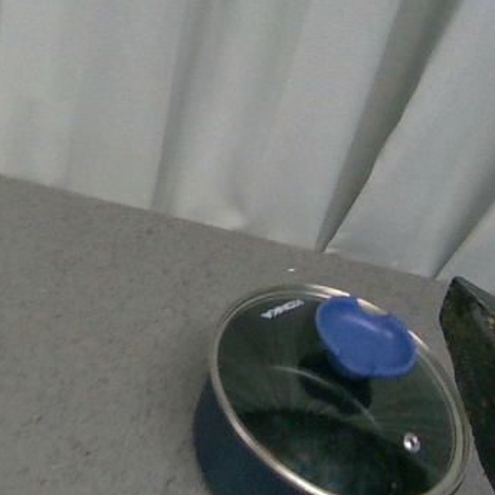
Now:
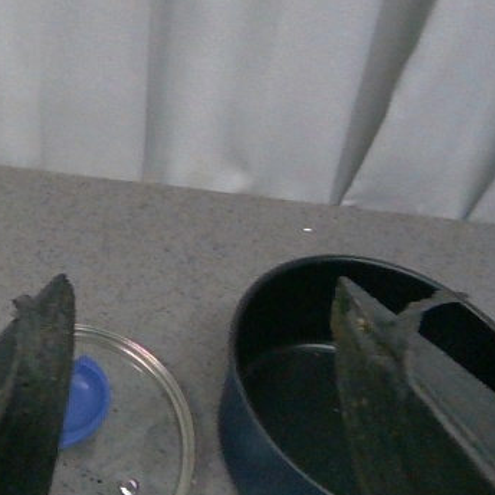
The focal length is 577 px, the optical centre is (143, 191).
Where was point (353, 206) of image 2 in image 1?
[334, 254]
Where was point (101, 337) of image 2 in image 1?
[101, 339]
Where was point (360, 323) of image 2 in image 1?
on the gripper
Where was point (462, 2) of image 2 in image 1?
[439, 91]
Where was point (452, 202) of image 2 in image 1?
[423, 261]
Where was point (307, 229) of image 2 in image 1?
[291, 269]
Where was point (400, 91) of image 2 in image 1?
[382, 159]
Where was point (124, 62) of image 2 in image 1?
[148, 106]
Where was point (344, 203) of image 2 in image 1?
[327, 251]
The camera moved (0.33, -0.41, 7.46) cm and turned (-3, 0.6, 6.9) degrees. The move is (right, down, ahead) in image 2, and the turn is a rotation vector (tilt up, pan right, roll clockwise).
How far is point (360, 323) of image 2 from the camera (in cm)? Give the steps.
Same point in image 1: it moves with the camera, so can't triangulate
Depth by eye ≈ 8.6 cm
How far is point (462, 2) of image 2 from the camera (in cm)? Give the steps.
Same point in image 1: (439, 91)
Lens distortion: small
Without the rotation = (439, 91) rotated by (3, -0.6, -6.9) degrees = (419, 25)
Parallax in x = 419 - 462 = -43 px
Pixels from centre = 419 - 143 = 276 px
Depth = (focal length * move right - pixels from centre * move ahead) / parallax = (577 * 0.33 - 276 * 7.46) / (-43) = (190.41 - 2058.96) / (-43) = -1868.55 / (-43) = 43.5 cm
